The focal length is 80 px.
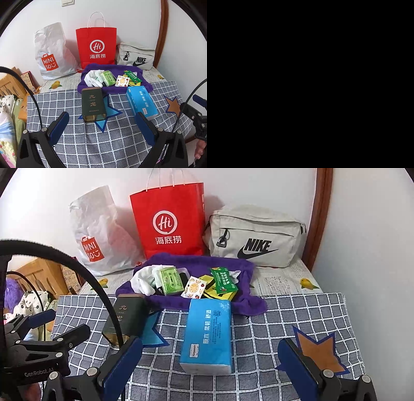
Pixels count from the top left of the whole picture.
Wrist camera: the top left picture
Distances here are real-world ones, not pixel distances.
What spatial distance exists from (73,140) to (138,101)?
0.935ft

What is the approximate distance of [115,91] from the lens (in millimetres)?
369

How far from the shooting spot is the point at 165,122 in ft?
0.816

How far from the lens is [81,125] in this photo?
0.881 ft

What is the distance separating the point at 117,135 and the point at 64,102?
26.5 centimetres

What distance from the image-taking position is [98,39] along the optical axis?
1.269ft

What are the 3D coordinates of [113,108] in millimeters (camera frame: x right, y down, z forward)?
(46, 80, 324)

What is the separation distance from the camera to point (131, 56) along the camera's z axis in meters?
0.477

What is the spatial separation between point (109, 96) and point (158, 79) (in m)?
0.408

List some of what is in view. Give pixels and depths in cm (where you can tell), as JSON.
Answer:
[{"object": "fruit-print packet", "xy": [122, 81], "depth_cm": 39.8}, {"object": "green sachet", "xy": [132, 76], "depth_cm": 42.5}, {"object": "dark green tin", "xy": [93, 104], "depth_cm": 26.5}, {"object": "purple towel", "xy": [146, 86]}, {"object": "grey Nike pouch", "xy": [136, 57], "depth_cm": 47.7}, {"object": "blue tissue pack", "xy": [141, 102], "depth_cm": 27.8}]

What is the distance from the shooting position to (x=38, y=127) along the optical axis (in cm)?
23.1

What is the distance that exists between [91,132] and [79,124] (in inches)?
2.27

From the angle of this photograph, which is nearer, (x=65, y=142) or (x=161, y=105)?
(x=65, y=142)

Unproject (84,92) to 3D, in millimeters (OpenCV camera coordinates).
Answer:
(-67, 10, 303)

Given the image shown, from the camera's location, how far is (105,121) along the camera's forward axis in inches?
11.34

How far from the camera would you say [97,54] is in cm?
45.3

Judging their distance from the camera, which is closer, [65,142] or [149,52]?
[65,142]

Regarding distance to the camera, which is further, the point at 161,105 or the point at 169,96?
the point at 169,96
